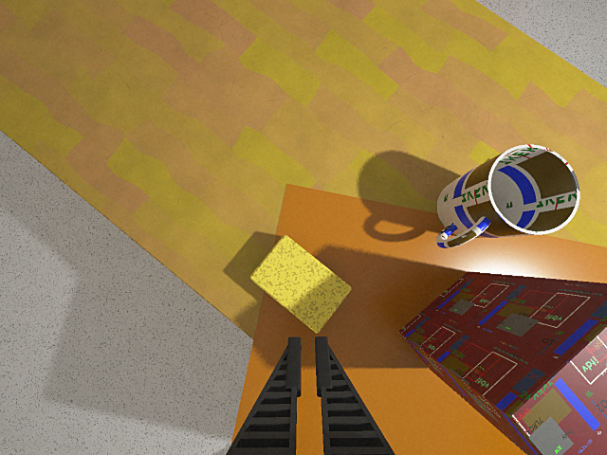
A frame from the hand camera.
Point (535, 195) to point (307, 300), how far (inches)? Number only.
11
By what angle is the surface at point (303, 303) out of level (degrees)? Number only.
0
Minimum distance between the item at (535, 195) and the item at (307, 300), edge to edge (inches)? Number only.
4
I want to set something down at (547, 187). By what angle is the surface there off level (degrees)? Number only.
89
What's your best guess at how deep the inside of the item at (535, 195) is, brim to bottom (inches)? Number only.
4
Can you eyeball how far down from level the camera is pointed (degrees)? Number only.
83
